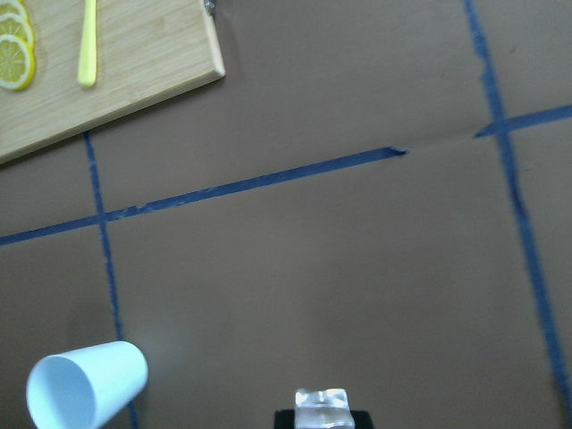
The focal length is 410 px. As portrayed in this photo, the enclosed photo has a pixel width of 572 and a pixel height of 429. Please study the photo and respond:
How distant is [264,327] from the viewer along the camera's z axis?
384 mm

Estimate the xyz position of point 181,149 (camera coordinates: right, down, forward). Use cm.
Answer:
(-10.5, -6.4, 41.4)

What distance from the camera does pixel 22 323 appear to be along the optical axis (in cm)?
47.8

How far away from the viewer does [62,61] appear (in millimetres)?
443

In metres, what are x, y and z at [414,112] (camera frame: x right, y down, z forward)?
(0.106, -0.084, 0.346)

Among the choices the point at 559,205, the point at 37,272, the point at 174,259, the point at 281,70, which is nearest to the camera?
the point at 559,205

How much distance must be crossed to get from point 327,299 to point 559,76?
0.255 metres

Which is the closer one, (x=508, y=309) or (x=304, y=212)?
(x=508, y=309)

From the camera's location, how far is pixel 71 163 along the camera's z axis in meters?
0.457

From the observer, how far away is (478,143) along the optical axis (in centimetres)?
33.0

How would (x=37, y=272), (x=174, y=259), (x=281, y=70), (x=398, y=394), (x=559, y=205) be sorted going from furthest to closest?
(x=37, y=272) > (x=174, y=259) > (x=281, y=70) > (x=398, y=394) > (x=559, y=205)

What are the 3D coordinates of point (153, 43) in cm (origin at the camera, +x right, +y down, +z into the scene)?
(-13.2, -16.7, 40.7)

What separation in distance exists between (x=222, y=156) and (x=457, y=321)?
25.4 centimetres

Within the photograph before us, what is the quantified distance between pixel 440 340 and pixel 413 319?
0.086 ft

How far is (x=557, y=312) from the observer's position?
312 millimetres

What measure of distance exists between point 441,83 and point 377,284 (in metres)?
0.175

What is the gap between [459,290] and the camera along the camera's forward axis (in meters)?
0.333

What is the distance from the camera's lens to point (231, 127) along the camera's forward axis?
39.7 cm

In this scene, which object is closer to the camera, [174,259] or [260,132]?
[260,132]

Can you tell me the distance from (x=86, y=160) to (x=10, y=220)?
0.426ft

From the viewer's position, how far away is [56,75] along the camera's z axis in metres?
0.445

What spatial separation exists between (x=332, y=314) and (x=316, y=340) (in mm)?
28

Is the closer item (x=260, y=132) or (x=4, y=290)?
(x=260, y=132)
